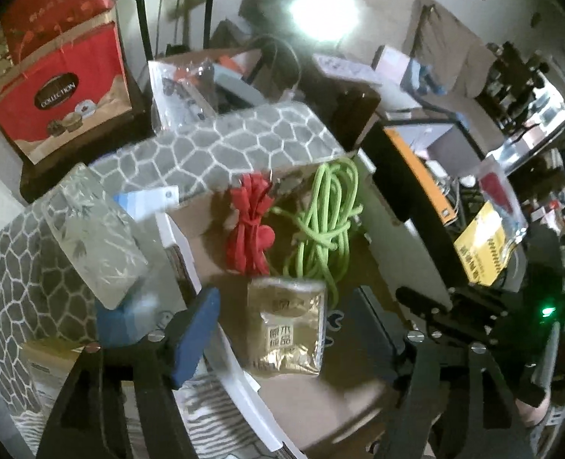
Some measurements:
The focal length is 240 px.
| the spot at pixel (371, 329) distance to camera | 9.2 cm |
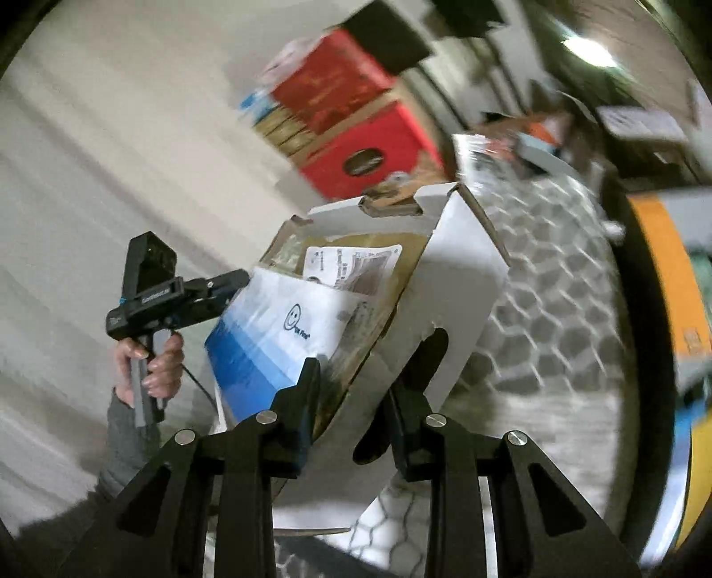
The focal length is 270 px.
| the spot at pixel (144, 254) distance to camera | 22.6 cm |
